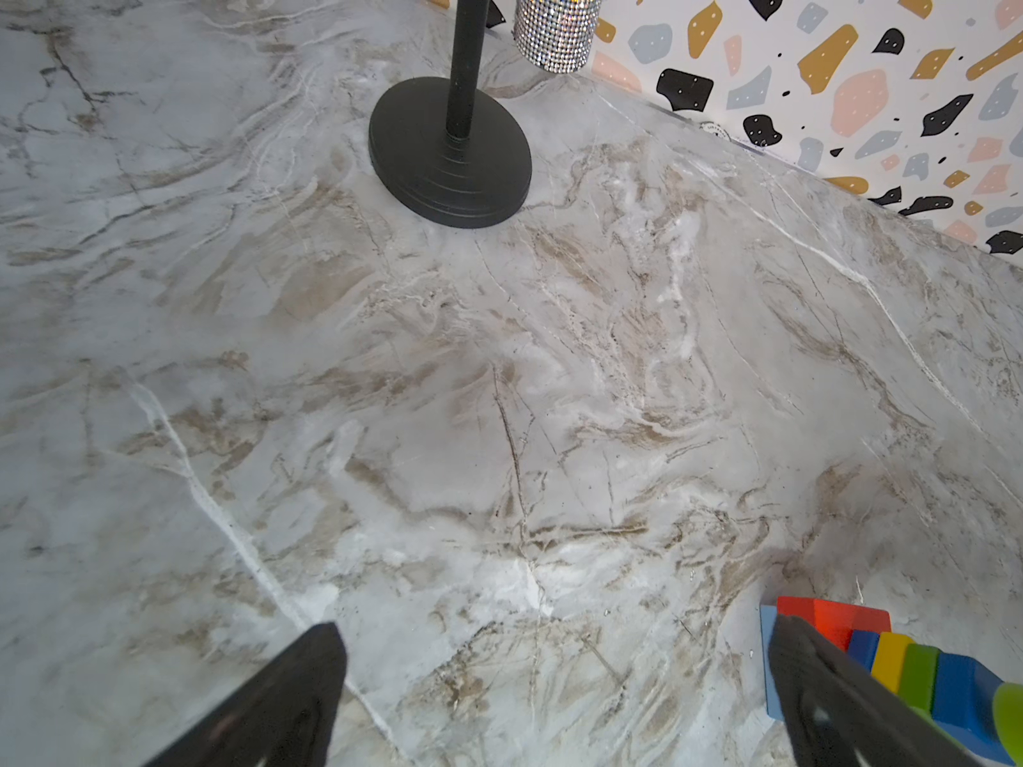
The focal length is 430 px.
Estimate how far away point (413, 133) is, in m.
0.294
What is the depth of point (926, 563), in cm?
35.3
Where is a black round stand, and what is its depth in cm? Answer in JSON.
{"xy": [446, 142], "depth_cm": 29.9}
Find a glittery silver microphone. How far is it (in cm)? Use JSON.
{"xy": [552, 27], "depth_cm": 20.5}
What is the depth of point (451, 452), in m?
0.255
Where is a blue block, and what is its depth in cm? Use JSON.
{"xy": [966, 682], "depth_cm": 19.7}
